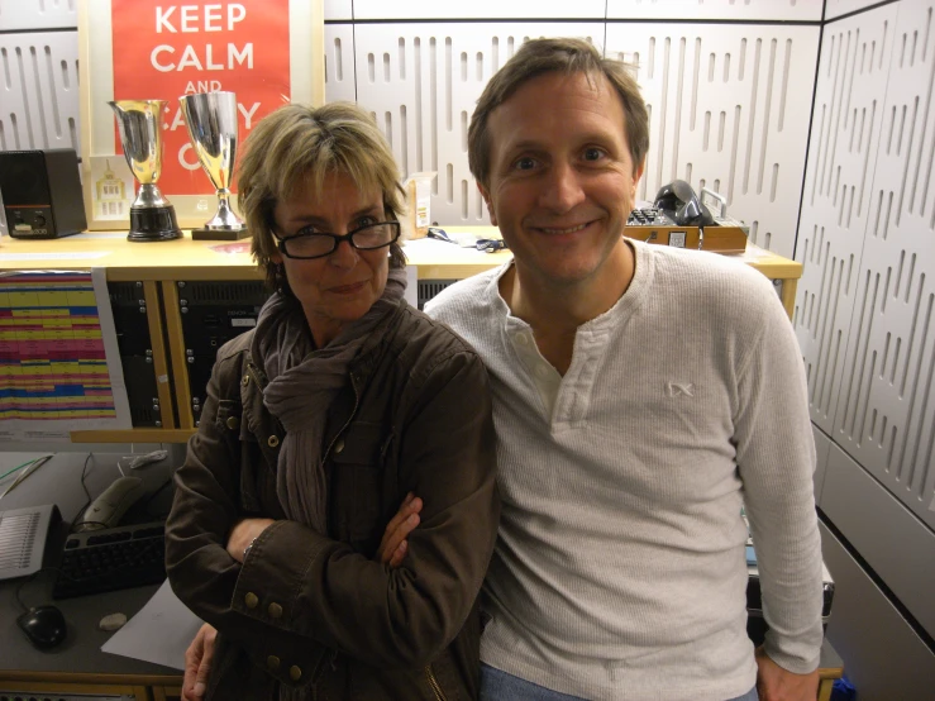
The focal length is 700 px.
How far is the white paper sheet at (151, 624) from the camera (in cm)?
129.5
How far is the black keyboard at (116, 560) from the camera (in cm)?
145.2
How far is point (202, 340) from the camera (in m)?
1.337
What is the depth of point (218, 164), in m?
1.505
